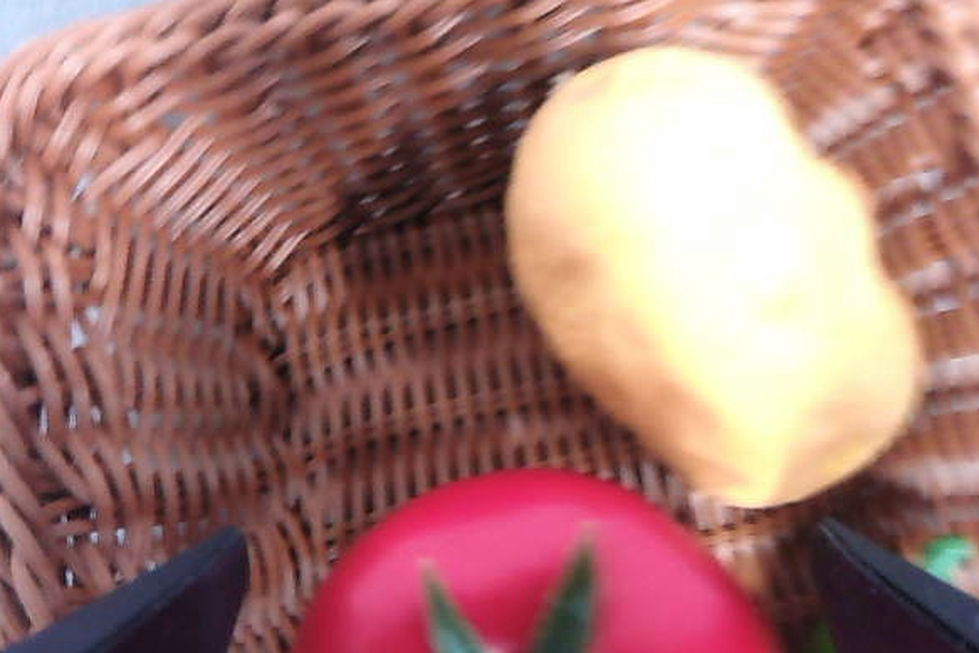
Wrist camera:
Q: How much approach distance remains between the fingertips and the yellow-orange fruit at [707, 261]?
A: 0.026 metres ahead.
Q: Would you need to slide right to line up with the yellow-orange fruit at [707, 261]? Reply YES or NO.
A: YES
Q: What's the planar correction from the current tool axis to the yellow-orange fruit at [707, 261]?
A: It's 0.029 metres to the right and 0.041 metres up in the gripper's frame.
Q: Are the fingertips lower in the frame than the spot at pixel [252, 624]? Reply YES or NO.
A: NO.
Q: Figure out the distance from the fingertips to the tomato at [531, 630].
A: 0.014 metres.
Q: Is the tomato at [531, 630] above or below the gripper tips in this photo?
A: The tomato at [531, 630] appears below the gripper tips in the photo.
